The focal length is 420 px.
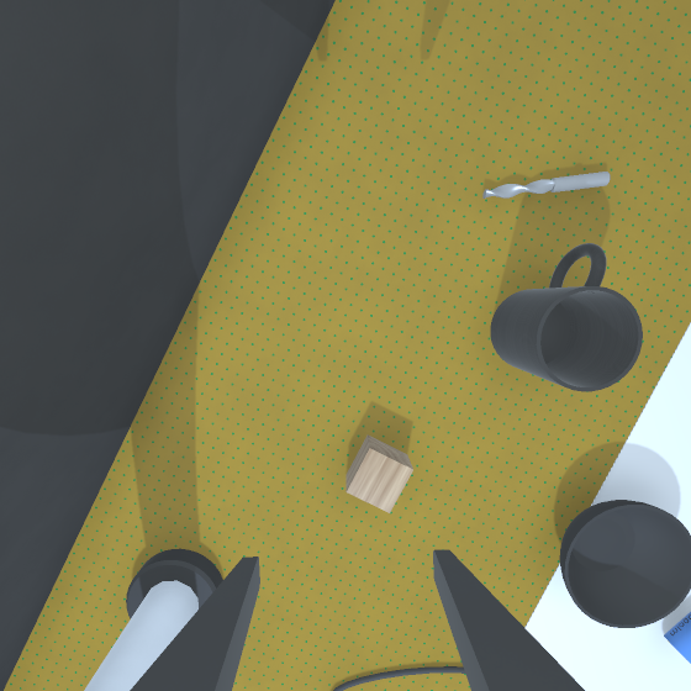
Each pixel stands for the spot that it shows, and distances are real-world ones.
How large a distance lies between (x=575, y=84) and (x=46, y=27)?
400 millimetres

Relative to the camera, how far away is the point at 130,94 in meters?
0.185

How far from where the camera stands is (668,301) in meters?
0.390

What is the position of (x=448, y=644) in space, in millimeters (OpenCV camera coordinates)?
(105, 305, 428)

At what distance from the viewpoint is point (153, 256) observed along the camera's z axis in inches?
10.96

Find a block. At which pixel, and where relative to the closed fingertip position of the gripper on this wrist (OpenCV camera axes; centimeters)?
[379,474], offset (2.9, 3.5, 22.1)

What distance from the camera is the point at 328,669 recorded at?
1.414 ft

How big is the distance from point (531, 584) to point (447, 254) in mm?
338

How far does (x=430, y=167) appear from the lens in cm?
37.6

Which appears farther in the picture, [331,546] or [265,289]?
[331,546]

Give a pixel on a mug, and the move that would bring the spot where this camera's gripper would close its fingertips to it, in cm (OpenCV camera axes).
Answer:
[574,330], offset (20.7, -9.2, 23.2)

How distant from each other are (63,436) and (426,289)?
1.007 feet

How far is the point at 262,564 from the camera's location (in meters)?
0.418

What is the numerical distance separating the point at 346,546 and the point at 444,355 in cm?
21.2

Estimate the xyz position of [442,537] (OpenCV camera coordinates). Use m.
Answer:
(0.096, 0.190, 0.415)

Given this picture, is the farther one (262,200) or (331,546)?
(331,546)

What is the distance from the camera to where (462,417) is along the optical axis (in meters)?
0.402

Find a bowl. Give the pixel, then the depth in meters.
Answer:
(626, 563), 0.411 meters

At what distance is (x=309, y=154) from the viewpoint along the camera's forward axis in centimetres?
37.5

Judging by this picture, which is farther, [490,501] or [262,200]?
[490,501]
